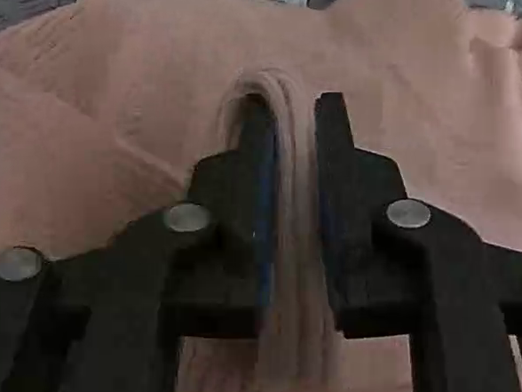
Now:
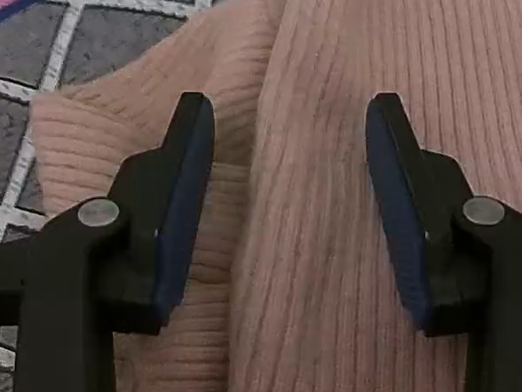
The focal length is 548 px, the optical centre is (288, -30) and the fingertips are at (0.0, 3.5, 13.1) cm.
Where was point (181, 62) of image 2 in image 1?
[77, 41]
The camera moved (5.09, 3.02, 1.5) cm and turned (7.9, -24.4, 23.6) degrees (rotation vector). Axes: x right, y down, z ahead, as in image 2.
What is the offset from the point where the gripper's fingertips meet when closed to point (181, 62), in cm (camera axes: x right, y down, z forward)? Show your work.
Match in image 1: (77, 41)
Lens distortion: significant, but it mostly cancels in the depth
Corrected for the turn = (77, 41) rotated by (-7.9, 24.4, -23.6) degrees = (371, 143)
Parallax in x = 371 - 181 = 190 px
Pixels from centre = 371 - 288 = 83 px
Depth = (focal length × move right - pixels from centre × move ahead) / parallax = (548 × 5.09 - 83 × 1.5) / 190 = (2789.32 - 124.5) / 190 = 2664.82 / 190 = 14.0 cm
Right of the camera = (x - centre x) × depth / focal length = (181 - 288) × 14.0 / 548 = -2.7 cm
Down from the camera = (y - centre y) × depth / focal length = (62 - (-30)) × 14.0 / 548 = 2.4 cm
From the fingertips = (right, down, depth) - fingertips = (-2.7, 2.4, 14.0) - (0.0, 3.5, 13.1) = (-2.7, -1.1, 0.9) cm
If I closed now, would that point be between the fingertips? maybe
